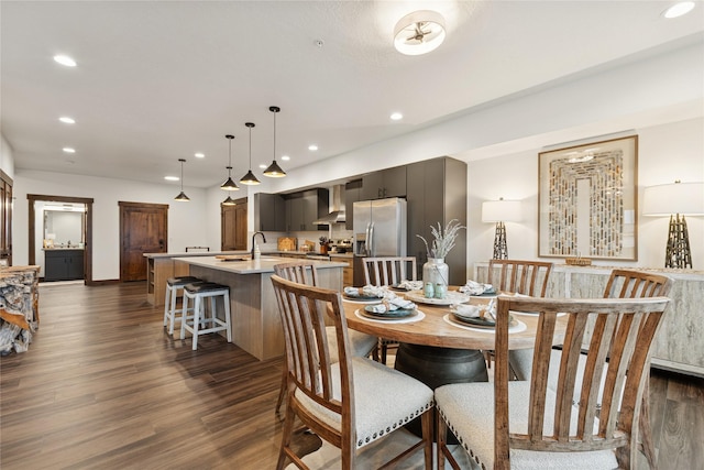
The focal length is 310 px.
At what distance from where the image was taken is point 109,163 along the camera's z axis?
20.5 feet

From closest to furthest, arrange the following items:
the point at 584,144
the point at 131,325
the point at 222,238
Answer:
the point at 584,144, the point at 131,325, the point at 222,238

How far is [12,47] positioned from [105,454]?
2997 millimetres

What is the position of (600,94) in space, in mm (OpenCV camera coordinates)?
(2208, -1253, 2738)

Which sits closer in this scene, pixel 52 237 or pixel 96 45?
pixel 96 45

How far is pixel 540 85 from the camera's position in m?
2.93

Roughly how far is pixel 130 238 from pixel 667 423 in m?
9.97

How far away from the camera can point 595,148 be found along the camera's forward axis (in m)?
3.25

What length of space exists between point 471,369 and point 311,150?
4325 millimetres

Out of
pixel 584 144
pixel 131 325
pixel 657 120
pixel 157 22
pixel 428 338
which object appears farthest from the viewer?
pixel 131 325

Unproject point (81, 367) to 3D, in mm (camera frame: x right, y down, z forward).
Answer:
(-2395, 1171, 2729)

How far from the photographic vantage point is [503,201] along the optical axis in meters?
3.66

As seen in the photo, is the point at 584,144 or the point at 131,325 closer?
the point at 584,144

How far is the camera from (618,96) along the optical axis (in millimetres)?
2648

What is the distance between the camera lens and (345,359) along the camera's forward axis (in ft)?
3.60

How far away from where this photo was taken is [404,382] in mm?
1384

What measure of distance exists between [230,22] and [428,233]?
10.2 ft

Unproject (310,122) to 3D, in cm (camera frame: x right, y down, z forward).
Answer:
(-53, -144, 395)

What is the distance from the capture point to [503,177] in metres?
3.98

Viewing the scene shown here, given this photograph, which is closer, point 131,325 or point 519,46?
point 519,46

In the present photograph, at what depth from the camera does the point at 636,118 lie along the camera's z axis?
2682 mm

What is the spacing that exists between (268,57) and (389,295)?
84.3 inches

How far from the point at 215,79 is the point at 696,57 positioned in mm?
3912
